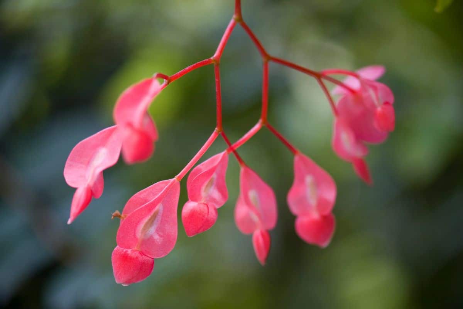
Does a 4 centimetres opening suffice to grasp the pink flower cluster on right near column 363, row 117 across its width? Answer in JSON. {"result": true}
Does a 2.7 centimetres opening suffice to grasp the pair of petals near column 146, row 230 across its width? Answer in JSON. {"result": true}
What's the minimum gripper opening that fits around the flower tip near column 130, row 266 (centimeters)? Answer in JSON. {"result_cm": 1.0}
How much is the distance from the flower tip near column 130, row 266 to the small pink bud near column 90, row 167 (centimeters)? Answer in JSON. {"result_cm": 2.6}
